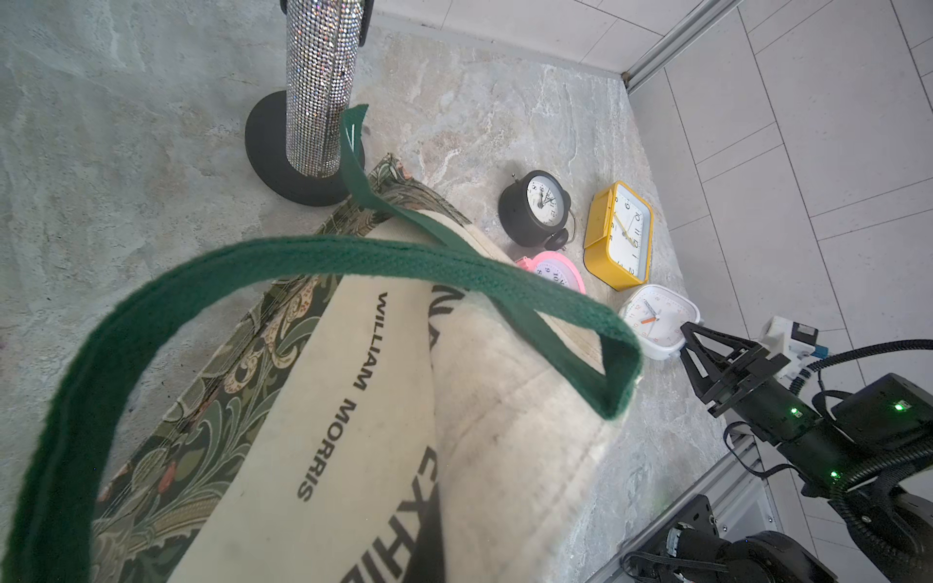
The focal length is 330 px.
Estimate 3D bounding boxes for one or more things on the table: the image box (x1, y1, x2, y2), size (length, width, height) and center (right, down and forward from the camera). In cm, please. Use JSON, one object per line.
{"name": "black alarm clock", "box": [498, 170, 570, 251], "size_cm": [9.1, 8.8, 4.2], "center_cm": [9.0, -9.8, 45.3]}

